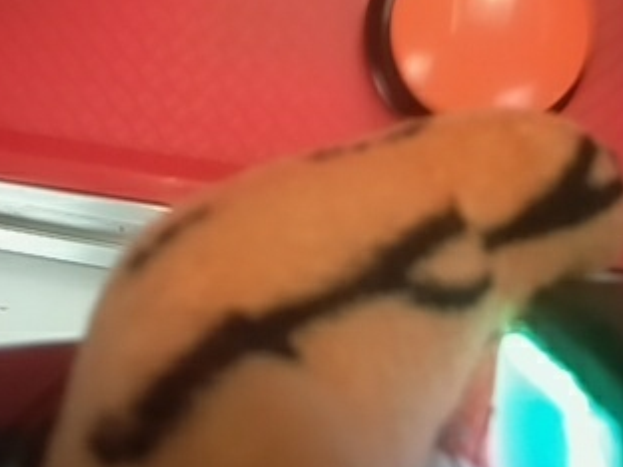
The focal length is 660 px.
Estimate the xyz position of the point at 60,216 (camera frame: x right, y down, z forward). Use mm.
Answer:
(-101, -6, 267)

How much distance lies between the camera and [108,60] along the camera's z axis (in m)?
0.257

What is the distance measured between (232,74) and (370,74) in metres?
0.054

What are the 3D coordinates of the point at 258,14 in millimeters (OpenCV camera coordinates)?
(-21, -85, 251)

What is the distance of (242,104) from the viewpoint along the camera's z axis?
25.6 centimetres

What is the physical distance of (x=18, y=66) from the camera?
10.20 inches

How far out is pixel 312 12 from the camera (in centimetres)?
25.0

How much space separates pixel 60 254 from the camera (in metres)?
0.270

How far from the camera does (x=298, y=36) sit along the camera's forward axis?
25.1 cm

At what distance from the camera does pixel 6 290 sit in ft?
0.900

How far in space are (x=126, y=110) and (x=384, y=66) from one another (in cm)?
10.4

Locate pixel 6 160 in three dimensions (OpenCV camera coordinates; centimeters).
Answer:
(-11.8, -2.7, 25.3)

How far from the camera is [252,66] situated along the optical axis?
254 mm

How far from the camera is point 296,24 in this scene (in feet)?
0.822
